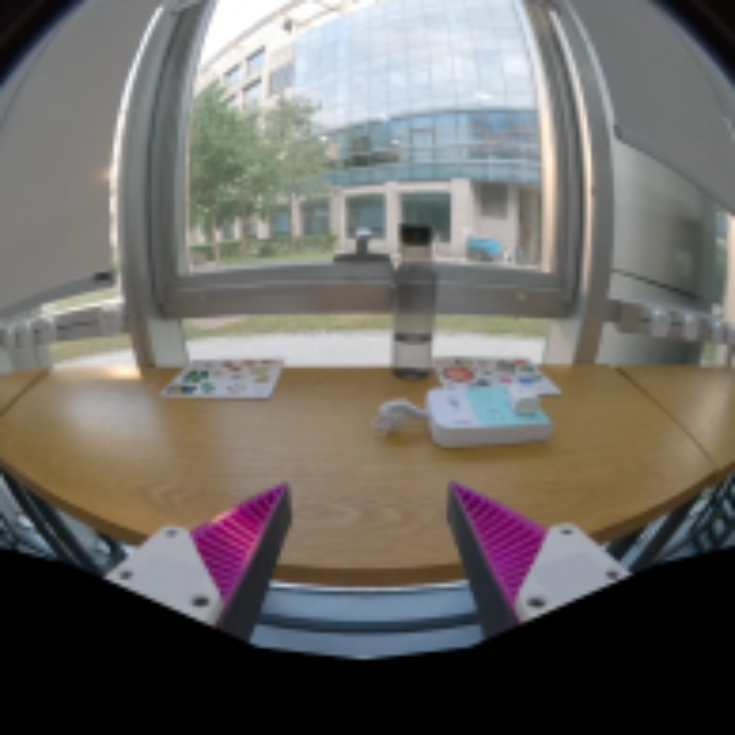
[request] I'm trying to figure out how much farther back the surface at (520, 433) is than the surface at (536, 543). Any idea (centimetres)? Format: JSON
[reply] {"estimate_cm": 24.2}
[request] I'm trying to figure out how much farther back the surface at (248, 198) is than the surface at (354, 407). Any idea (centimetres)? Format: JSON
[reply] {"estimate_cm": 11.0}
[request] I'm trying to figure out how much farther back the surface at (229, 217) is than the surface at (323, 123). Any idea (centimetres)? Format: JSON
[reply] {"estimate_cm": 7.3}
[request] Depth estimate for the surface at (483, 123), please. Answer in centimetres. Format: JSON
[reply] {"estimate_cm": 46.6}
